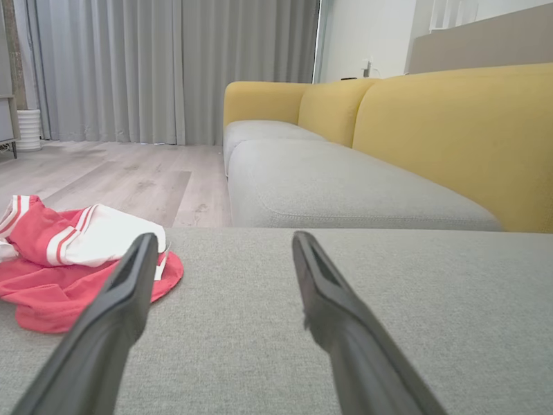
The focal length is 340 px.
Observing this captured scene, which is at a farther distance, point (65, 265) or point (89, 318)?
point (65, 265)

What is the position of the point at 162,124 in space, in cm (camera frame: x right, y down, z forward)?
(-124.8, -92.2, 361.3)

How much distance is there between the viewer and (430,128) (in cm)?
117.7

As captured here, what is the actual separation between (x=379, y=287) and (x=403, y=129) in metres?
1.119

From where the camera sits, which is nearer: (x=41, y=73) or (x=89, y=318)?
(x=89, y=318)

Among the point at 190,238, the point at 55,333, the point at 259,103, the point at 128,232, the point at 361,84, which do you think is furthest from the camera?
the point at 259,103

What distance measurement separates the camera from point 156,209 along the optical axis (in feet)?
5.342

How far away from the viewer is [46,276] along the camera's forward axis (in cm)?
28.2

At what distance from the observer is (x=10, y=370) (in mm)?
208

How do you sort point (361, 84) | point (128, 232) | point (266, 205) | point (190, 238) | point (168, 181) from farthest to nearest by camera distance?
point (168, 181) → point (361, 84) → point (266, 205) → point (190, 238) → point (128, 232)

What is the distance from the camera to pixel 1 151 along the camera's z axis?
2690mm

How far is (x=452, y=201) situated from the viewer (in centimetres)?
86.0

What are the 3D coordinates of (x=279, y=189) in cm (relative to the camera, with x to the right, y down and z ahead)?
(0.5, -4.3, 82.7)

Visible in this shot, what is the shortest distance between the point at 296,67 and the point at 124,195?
2628mm

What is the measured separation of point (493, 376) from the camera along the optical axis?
26.2cm

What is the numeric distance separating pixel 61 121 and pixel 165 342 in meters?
4.057

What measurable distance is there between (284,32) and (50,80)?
8.387 ft

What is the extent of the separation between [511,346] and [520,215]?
646 millimetres

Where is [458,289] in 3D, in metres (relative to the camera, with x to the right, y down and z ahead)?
(0.183, 0.084, 0.369)

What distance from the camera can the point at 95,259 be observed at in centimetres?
31.7

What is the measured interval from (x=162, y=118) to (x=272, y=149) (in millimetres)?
2698

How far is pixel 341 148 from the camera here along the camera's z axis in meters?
1.530

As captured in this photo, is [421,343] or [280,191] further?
[280,191]
